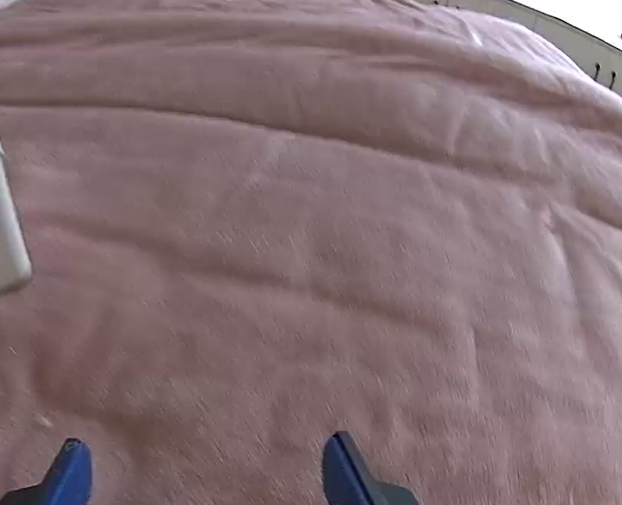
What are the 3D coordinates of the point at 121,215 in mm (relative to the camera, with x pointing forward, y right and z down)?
(309, -129, -28)

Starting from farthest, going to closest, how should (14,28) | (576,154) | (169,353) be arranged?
(14,28)
(576,154)
(169,353)

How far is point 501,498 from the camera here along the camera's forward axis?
0.633 feet

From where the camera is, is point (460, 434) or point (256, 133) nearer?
point (460, 434)

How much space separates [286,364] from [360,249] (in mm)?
107

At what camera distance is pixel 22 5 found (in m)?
0.923

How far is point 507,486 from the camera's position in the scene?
198mm

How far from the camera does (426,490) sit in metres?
0.193

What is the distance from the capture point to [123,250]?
0.283 metres

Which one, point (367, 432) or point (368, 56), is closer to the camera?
point (367, 432)

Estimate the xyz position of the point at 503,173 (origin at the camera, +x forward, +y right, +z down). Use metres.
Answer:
(0.437, 0.191, -0.081)

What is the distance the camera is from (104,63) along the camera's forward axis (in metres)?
0.500

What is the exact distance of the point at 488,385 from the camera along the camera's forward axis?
24.5 cm

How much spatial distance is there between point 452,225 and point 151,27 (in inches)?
19.52

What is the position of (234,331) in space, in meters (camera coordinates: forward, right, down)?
(0.245, -0.040, 0.042)

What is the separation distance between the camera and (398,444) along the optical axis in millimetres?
209

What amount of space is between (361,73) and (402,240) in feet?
0.880

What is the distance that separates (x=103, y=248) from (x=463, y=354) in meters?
0.228

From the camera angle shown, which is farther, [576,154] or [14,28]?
[14,28]

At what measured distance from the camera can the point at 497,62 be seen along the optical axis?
591mm

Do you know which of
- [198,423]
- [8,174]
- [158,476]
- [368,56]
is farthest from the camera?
[368,56]

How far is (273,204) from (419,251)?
108 millimetres

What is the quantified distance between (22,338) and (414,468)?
0.211m
